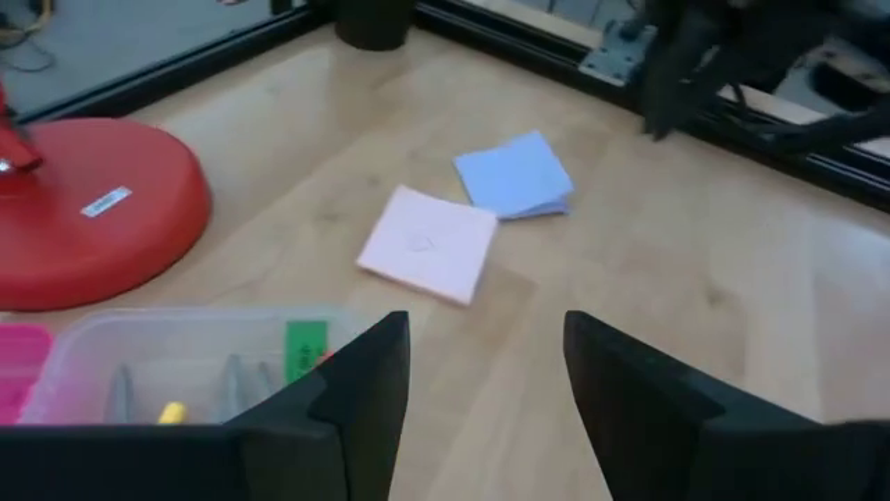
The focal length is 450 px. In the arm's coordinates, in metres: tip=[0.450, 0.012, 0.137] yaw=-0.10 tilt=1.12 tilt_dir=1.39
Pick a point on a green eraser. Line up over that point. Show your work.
Green eraser: pixel (308, 333)
Where the gripper would land: (419, 498)
Gap right in the image ≈ -0.063 m
Gap up in the image ≈ 0.063 m
Image right, in the arm's axes = (cos(yaw), sin(yaw)) = (cos(-0.10), sin(-0.10)) = (0.995, -0.100)
Image up, in the arm's axes = (-sin(yaw), cos(yaw)) = (0.100, 0.995)
Move = gap right × image right + gap up × image up = -0.063 × (0.995, -0.100) + 0.063 × (0.100, 0.995) = (-0.056, 0.069) m
Goal = tip + move = (0.450, 0.012) + (-0.056, 0.069) = (0.394, 0.081) m
Length of the move = √((-0.056)² + 0.069²) = 0.089 m
Lined up to begin with (within 0.02 m)? 0.089 ≥ 0.02, so no
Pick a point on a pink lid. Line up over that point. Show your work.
Pink lid: pixel (25, 340)
Where the gripper would land: (419, 498)
Gap right in the image ≈ -0.188 m
Gap up in the image ≈ 0.050 m
Image right, in the arm's axes = (cos(yaw), sin(yaw)) = (cos(-0.10), sin(-0.10)) = (0.995, -0.100)
Image up, in the arm's axes = (-sin(yaw), cos(yaw)) = (0.100, 0.995)
Move = gap right × image right + gap up × image up = -0.188 × (0.995, -0.100) + 0.050 × (0.100, 0.995) = (-0.182, 0.069) m
Goal = tip + move = (0.450, 0.012) + (-0.182, 0.069) = (0.268, 0.081) m
Length of the move = √((-0.182)² + 0.069²) = 0.195 m
Lined up to begin with (within 0.02 m)? 0.195 ≥ 0.02, so no
